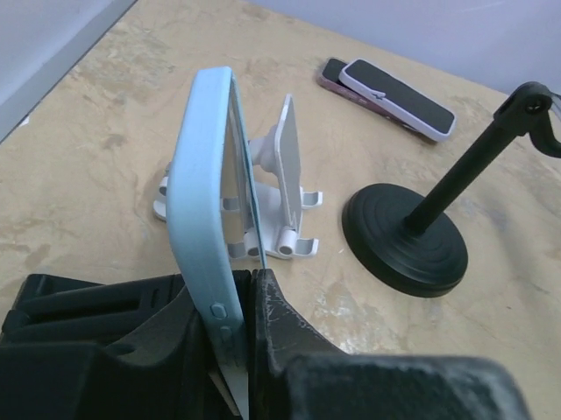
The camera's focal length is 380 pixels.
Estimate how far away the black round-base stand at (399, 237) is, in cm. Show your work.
Real size ~ 10.7 cm
Endpoints: (351, 199), (457, 283)
Size in pixels = sqrt((457 - 351)**2 + (283 - 199)**2) = 135 px
Depth = focal length * real size / size in pixels = 380 * 10.7 / 135 = 30.1 cm
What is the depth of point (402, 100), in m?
0.457
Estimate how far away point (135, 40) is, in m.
0.421
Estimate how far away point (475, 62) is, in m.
0.675
